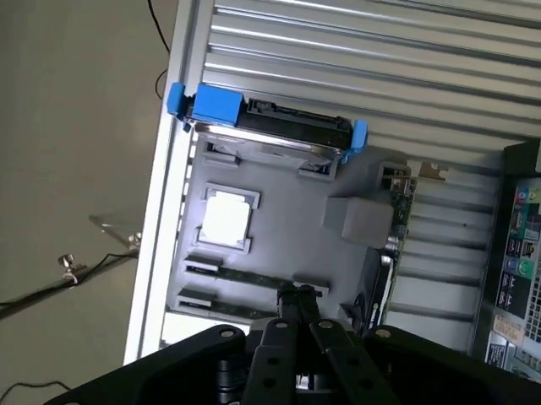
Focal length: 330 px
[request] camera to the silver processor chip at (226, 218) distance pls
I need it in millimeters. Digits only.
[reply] 329
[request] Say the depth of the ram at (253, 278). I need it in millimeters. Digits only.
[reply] 340
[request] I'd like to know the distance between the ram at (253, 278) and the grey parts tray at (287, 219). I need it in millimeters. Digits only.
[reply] 70
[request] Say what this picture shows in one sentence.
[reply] A black gripper is above a grey tray of computer parts on a ribbed metal work surface, with part of another piece of computer equipment at the right edge.
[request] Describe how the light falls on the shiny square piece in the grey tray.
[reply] It reflects the light strongly, so its surface looks bright white and washed out.
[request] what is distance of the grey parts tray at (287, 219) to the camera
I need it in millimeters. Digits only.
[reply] 341
